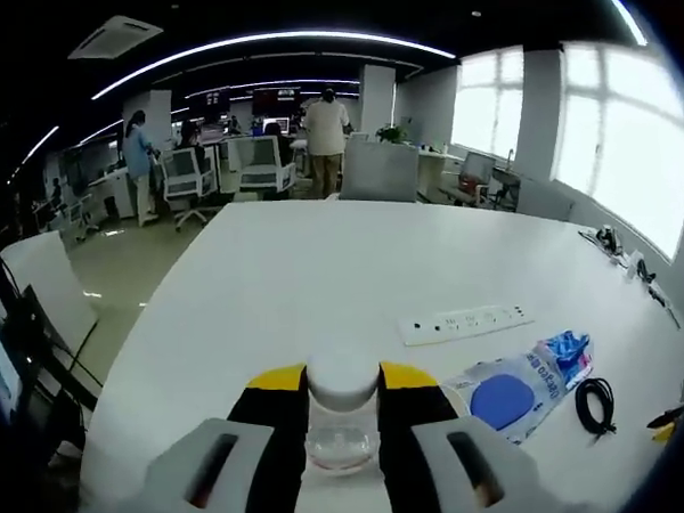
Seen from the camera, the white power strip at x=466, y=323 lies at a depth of 0.3 m.
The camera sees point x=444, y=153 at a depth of 3.0 m.
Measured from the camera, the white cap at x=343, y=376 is 0.1 m away.
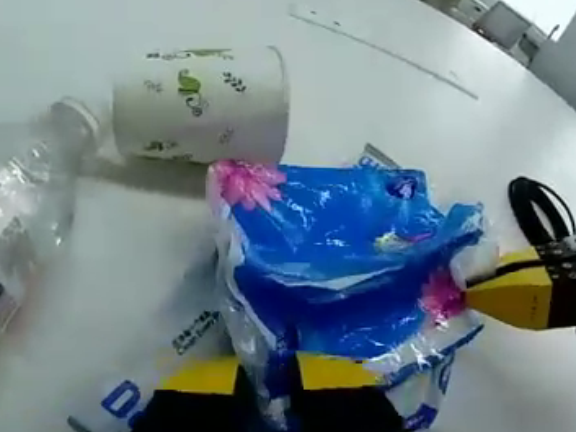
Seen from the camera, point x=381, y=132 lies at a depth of 0.3 m.
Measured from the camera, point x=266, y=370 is 0.1 m away.
